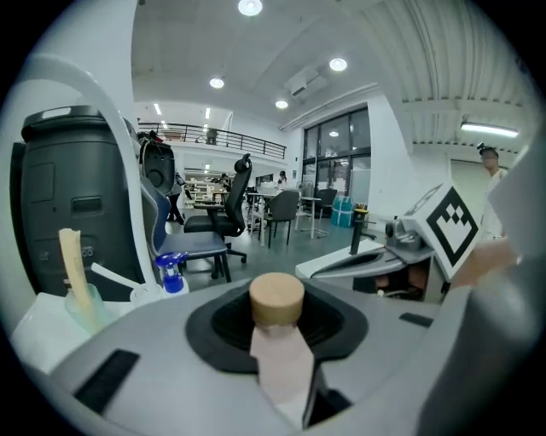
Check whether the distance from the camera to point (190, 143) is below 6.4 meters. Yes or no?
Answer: Yes
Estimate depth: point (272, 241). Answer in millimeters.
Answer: 1995 millimeters
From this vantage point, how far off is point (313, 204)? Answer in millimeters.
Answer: 2205 millimeters
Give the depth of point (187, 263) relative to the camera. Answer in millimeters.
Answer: 1123 millimeters
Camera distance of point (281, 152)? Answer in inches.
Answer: 241 inches
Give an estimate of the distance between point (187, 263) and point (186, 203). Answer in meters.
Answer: 3.82 meters
